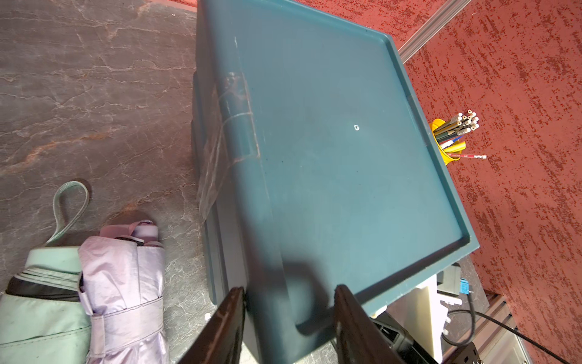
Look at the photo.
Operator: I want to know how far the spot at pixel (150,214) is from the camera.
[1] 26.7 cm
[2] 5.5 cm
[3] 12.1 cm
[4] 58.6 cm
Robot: 1
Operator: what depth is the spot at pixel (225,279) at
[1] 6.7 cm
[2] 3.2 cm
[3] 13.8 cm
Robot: 3
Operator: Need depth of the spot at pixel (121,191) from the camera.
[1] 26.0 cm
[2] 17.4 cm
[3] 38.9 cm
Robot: 1
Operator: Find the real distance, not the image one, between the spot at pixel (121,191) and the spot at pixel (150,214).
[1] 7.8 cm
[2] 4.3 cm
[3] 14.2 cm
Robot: 2
